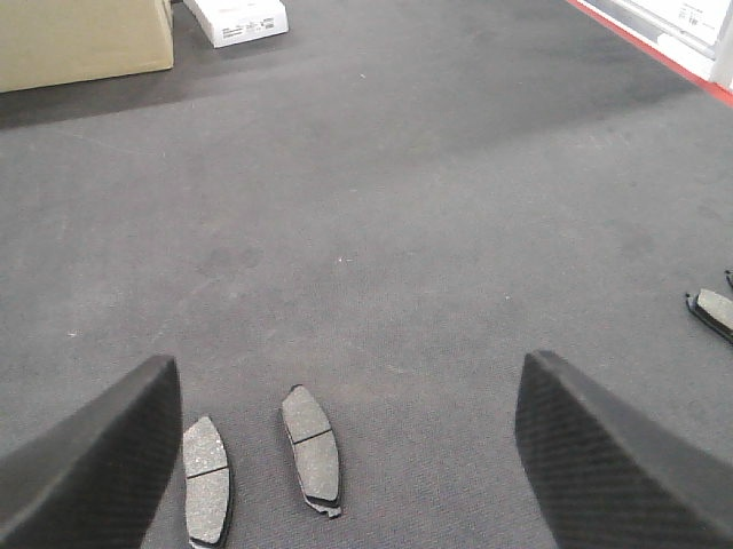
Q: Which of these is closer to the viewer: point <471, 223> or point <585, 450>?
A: It looks like point <585, 450> is nearer.
